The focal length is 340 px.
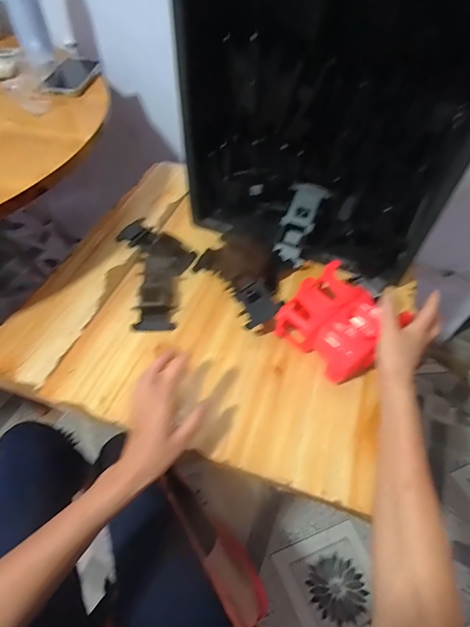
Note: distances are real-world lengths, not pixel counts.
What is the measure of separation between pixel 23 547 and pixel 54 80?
0.837m

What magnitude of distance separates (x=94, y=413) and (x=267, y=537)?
0.621 meters

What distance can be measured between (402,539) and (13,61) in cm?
105.9

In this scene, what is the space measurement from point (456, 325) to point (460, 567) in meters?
0.640

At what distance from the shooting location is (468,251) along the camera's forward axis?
2.817 ft

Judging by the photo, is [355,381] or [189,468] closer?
[355,381]

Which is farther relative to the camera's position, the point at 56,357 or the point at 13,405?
the point at 13,405

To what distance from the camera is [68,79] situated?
0.760 m

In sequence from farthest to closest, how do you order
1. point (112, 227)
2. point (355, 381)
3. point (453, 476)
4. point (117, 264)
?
1. point (453, 476)
2. point (112, 227)
3. point (117, 264)
4. point (355, 381)

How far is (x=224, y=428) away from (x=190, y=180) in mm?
445

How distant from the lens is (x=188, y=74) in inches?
20.03

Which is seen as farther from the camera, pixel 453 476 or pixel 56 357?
pixel 453 476

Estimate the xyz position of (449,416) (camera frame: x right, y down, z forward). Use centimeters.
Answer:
(64.7, 30.9, 101.0)

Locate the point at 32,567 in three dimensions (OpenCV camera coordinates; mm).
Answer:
(-190, 238, 315)

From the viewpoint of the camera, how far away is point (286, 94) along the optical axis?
0.556 m

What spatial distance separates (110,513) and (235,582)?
52.4 cm

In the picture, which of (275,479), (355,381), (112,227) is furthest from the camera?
(112,227)

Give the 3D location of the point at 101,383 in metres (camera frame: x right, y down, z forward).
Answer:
(-0.196, 0.104, 0.495)

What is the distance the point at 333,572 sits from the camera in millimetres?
797

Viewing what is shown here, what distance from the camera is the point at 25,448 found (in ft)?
1.729

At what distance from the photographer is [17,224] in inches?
53.60

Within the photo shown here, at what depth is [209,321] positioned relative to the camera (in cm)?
56.5

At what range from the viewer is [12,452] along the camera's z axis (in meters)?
0.507
